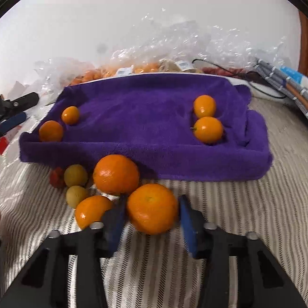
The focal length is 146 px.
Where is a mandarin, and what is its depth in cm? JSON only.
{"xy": [152, 208], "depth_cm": 9.4}
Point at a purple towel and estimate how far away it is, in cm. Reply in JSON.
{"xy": [140, 123], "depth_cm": 19.7}
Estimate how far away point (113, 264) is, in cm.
9.4
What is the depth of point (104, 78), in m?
0.29
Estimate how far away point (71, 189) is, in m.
0.12
